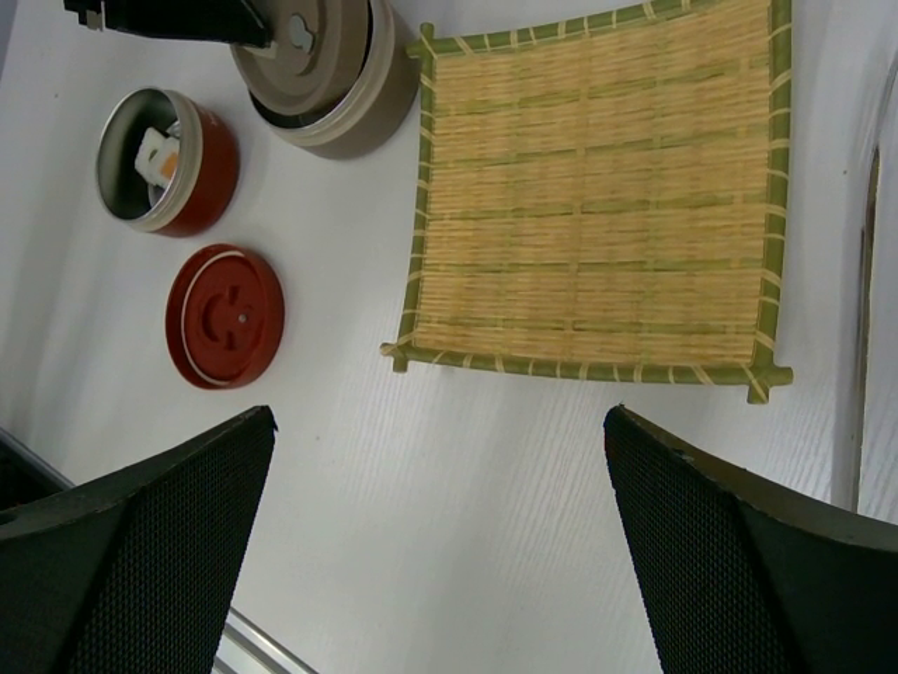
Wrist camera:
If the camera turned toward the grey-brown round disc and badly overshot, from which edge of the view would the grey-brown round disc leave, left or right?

right

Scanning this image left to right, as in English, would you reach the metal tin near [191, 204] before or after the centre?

before

